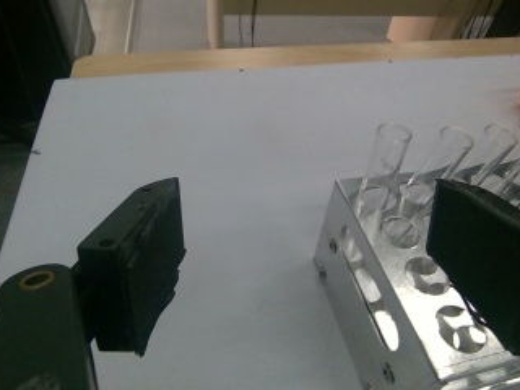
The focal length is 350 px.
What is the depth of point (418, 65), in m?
0.463
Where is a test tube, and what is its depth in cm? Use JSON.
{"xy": [392, 134], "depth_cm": 15.4}
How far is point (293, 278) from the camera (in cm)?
22.7
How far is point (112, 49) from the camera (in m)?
1.923
